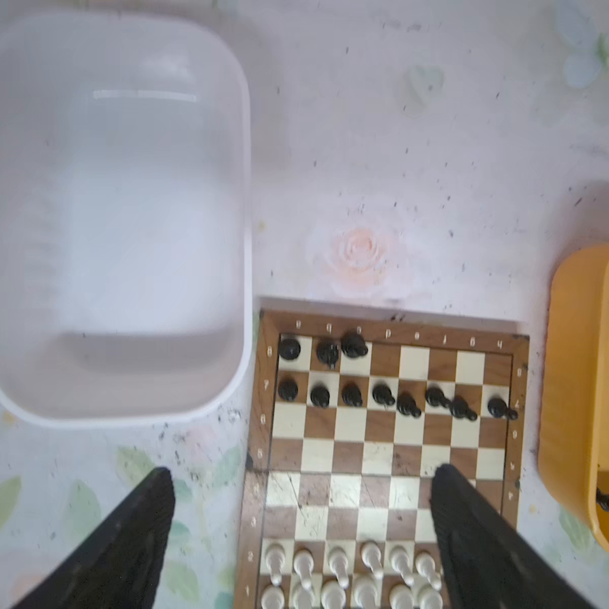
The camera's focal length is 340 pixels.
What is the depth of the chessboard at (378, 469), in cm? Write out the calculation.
Physical size: about 23.7 cm
Opposite edges: (246, 459), (518, 481)
Apparent size = sqrt((518 - 246)^2 + (481 - 459)^2) = 273 px
Depth = focal length * physical size / apparent size = 340 * 23.7 / 273 = 29.5 cm
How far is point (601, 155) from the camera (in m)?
0.33
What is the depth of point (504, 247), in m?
0.32
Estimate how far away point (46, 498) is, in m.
0.27
